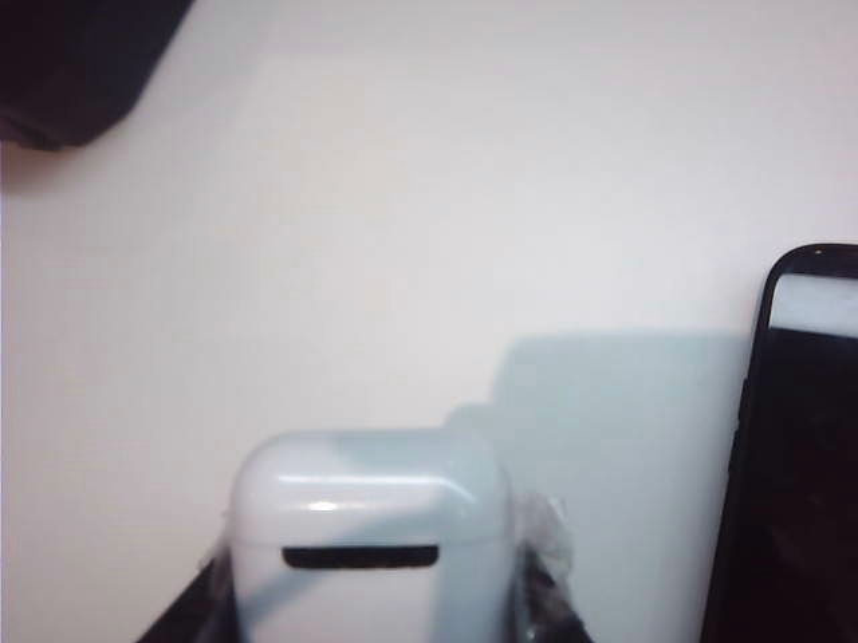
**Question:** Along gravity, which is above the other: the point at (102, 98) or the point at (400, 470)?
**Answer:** point at (400, 470)

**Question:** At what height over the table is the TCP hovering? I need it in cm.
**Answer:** 9.7

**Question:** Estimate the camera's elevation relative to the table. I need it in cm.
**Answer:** 18.8

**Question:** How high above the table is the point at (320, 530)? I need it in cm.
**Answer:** 11.2

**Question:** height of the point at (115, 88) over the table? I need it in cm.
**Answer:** 1.8

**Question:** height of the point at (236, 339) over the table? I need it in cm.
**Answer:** 0.0

